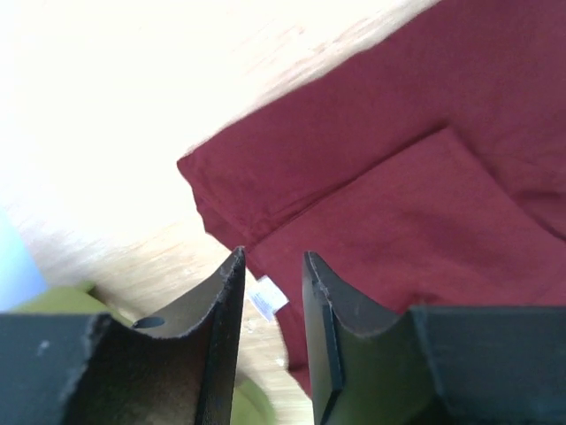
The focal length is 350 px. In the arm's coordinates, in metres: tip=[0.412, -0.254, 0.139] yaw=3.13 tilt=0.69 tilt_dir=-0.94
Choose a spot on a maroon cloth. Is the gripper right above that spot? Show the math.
Maroon cloth: pixel (411, 167)
Spot straight below the gripper: (348, 191)
Gap right in the picture ≈ 0.041 m
Gap up in the picture ≈ 0.021 m
Picture right, in the arm's axes = (cos(yaw), sin(yaw)) = (cos(3.13), sin(3.13)) = (-1.000, 0.012)
Picture up, in the arm's axes = (-sin(yaw), cos(yaw)) = (-0.012, -1.000)
Move = gap right * picture right + gap up * picture up = 0.041 * (-1.000, 0.012) + 0.021 * (-0.012, -1.000) = (-0.041, -0.021) m
Target = tip + move = (0.412, -0.254) + (-0.041, -0.021) = (0.371, -0.275) m
Length of the move = sqrt((-0.041)^2 + (-0.021)^2) = 0.046 m
Lined up (within 0.02 m)? 0.046 >= 0.02, so no
